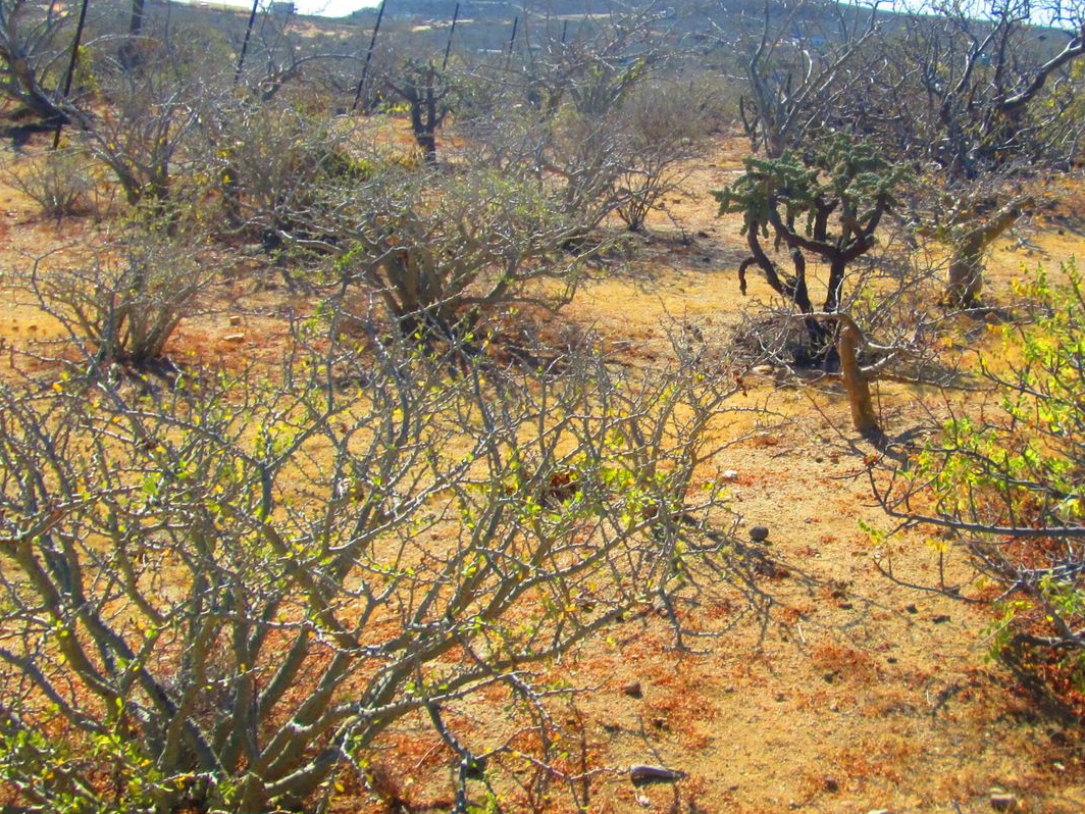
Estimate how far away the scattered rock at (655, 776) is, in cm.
366.8
